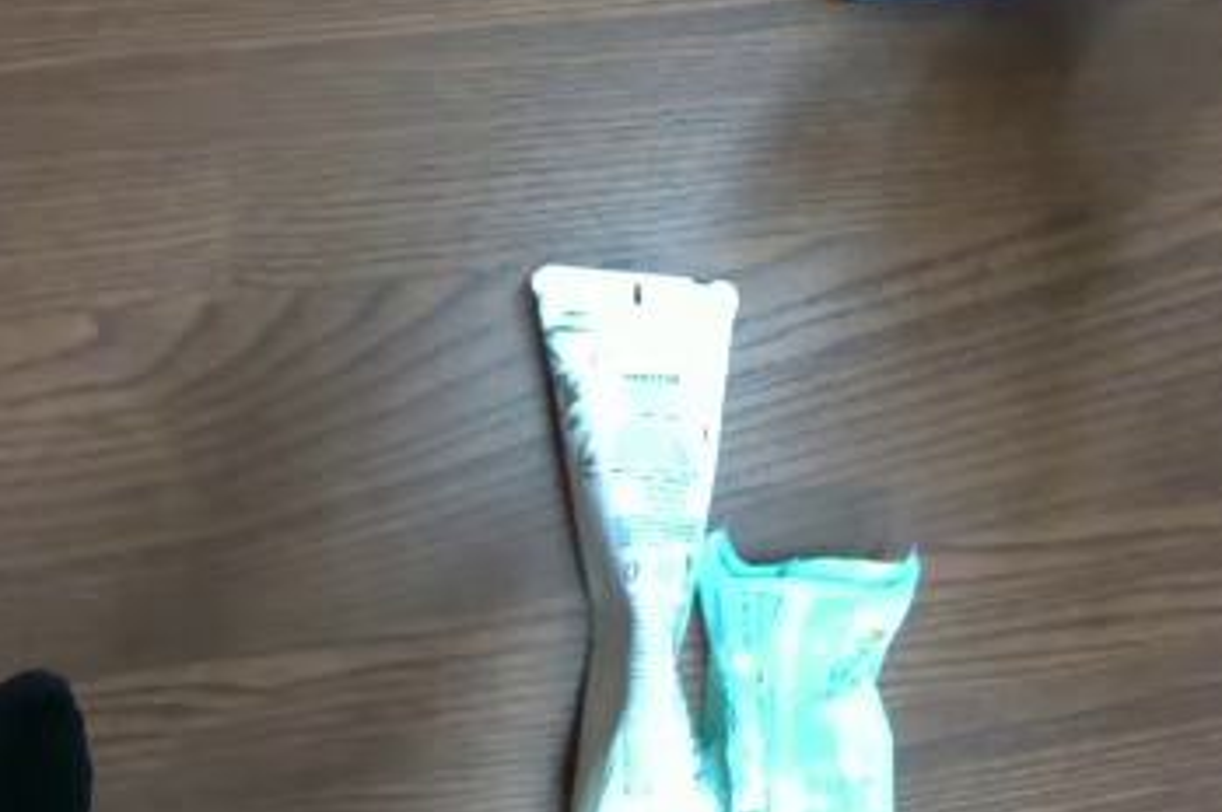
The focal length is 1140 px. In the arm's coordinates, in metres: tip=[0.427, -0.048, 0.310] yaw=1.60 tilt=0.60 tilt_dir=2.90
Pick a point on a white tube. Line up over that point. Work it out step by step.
White tube: pixel (632, 327)
Spot straight below the gripper: (503, 532)
Offset right in the image ≈ 0.041 m
Offset up in the image ≈ 0.071 m
Image right, in the arm's axes = (cos(yaw), sin(yaw)) = (cos(1.60), sin(1.60)) = (-0.029, 1.000)
Image up, in the arm's axes = (-sin(yaw), cos(yaw)) = (-1.000, -0.029)
Move = offset right · image right + offset up · image up = 0.041 · (-0.029, 1.000) + 0.071 · (-1.000, -0.029) = (-0.072, 0.039) m
Target = tip + move = (0.427, -0.048) + (-0.072, 0.039) = (0.355, -0.009) m
Length of the move = √((-0.072)² + 0.039²) = 0.082 m
Lined up to begin with (within 0.02 m)? 0.082 ≥ 0.02, so no
